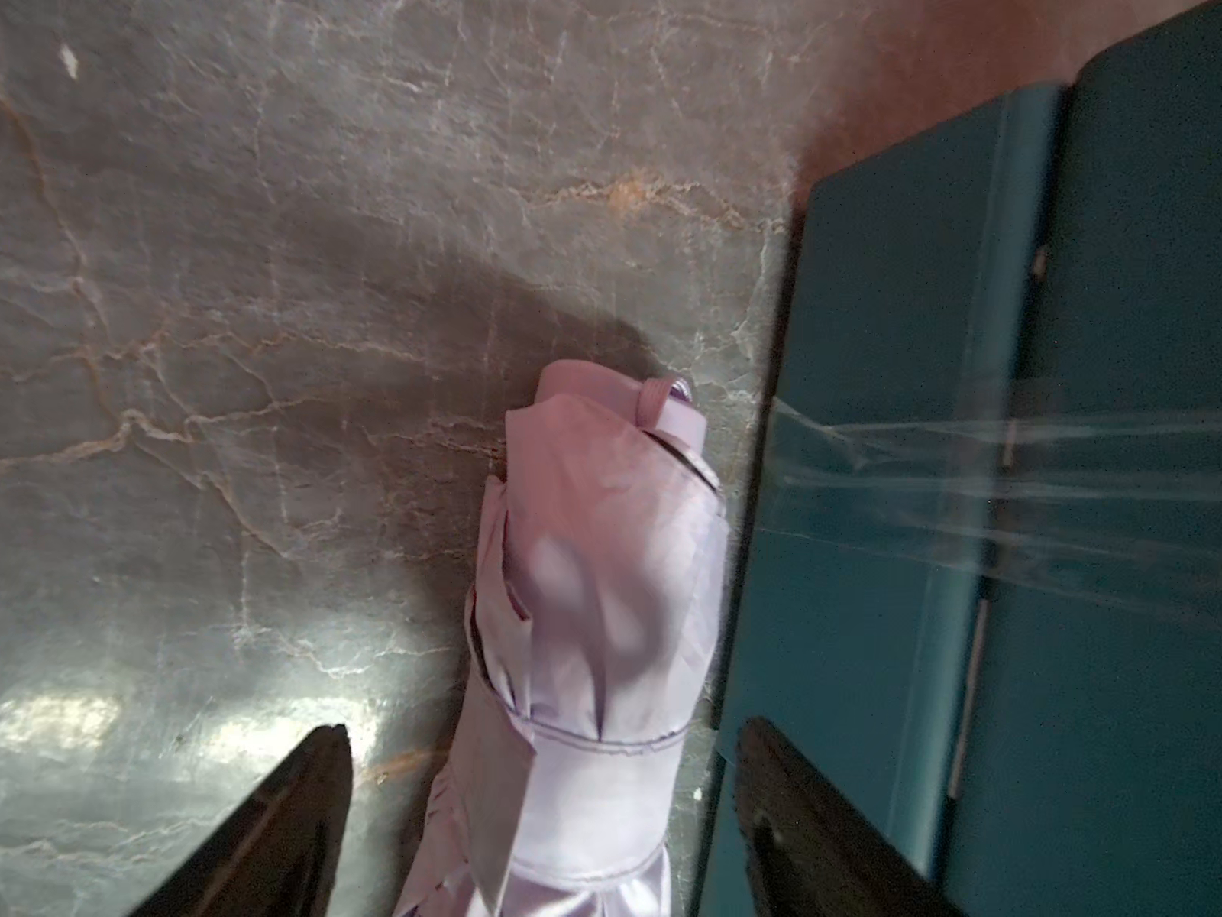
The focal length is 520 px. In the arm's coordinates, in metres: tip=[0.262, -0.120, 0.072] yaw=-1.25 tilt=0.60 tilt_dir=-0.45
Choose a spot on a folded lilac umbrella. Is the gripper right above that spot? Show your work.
Folded lilac umbrella: at (605, 603)
Where the gripper would land: (507, 703)
Offset right in the picture ≈ 0.017 m
Offset up in the picture ≈ 0.022 m
Picture right, in the arm's axes = (cos(yaw), sin(yaw)) = (cos(-1.25), sin(-1.25)) = (0.315, -0.949)
Picture up, in the arm's axes = (-sin(yaw), cos(yaw)) = (0.949, 0.315)
Move = offset right × picture right + offset up × picture up = 0.017 × (0.315, -0.949) + 0.022 × (0.949, 0.315) = (0.026, -0.009) m
Goal = tip + move = (0.262, -0.120) + (0.026, -0.009) = (0.288, -0.129) m
Distance to move = √(0.026² + (-0.009)²) = 0.028 m
Lined up (within 0.02 m)? 0.028 ≥ 0.02, so no
